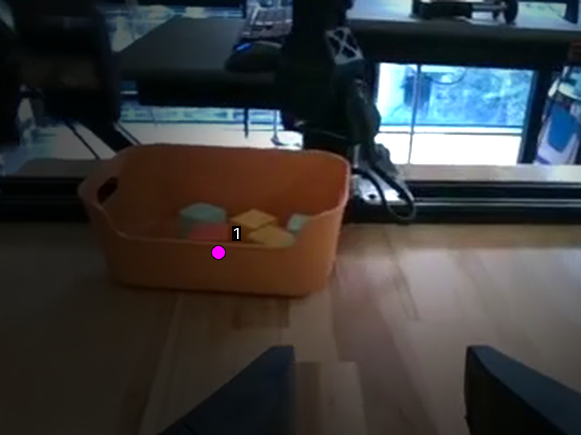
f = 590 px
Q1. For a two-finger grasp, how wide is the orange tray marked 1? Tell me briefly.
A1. Around 0.189 m, I'd say.

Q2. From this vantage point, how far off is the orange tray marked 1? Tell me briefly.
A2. Close to 0.439 m.

